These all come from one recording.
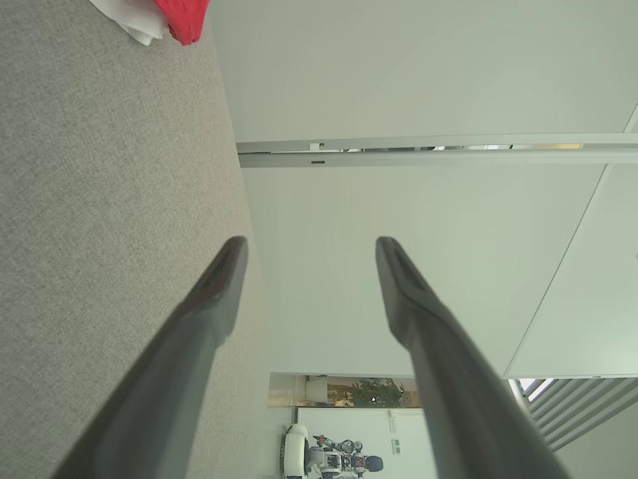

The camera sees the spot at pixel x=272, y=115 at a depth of 30.8 inches.
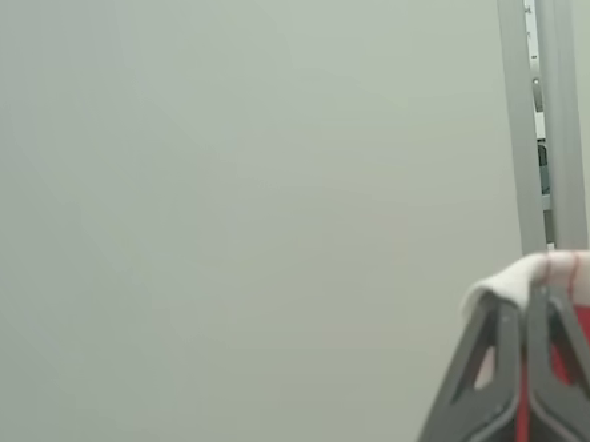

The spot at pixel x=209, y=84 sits 26.0 inches from the camera.
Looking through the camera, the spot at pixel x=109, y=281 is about 26.2 inches away.
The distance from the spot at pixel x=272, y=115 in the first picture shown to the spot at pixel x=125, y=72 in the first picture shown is 23.7 inches.
